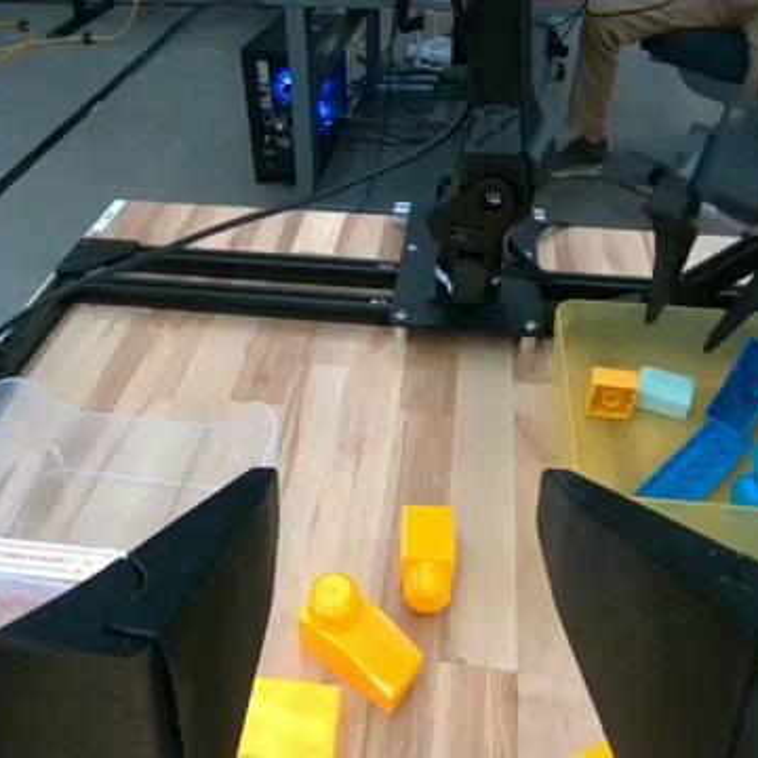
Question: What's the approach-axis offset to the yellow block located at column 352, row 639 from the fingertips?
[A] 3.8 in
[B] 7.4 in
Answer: [B] 7.4 in

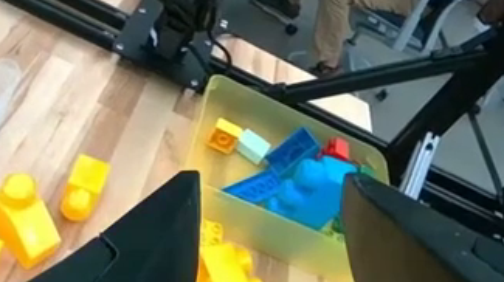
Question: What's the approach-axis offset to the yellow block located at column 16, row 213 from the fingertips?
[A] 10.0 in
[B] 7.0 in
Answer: [A] 10.0 in

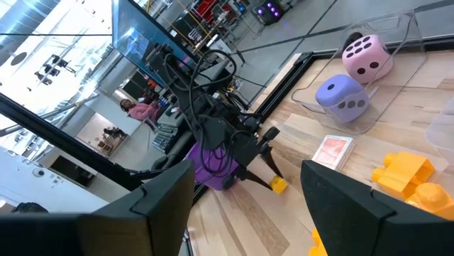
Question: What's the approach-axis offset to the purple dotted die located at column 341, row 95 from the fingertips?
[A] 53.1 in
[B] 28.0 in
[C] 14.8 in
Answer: [C] 14.8 in

